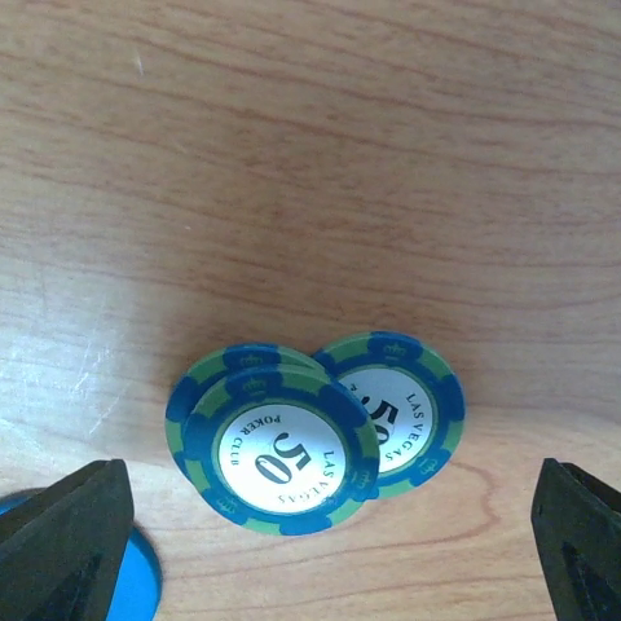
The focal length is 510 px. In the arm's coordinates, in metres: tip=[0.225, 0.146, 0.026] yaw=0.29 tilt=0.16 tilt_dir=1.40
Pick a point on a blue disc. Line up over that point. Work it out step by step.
Blue disc: at (408, 387)
Going straight down, the gripper lands at: (330, 468)
Gap right in the picture ≈ 0.016 m
Gap up in the picture ≈ 0.014 m
Picture right, in the arm's axes = (cos(yaw), sin(yaw)) = (cos(0.29), sin(0.29)) = (0.958, 0.286)
Picture up, in the arm's axes = (-sin(yaw), cos(yaw)) = (-0.286, 0.958)
Move = gap right × picture right + gap up × picture up = 0.016 × (0.958, 0.286) + 0.014 × (-0.286, 0.958) = (0.011, 0.018) m
New position = tip + move = (0.225, 0.146) + (0.011, 0.018) = (0.236, 0.164) m
Distance to move = √(0.011² + 0.018²) = 0.021 m
Lined up already (within 0.02 m)? 0.021 ≥ 0.02, so no
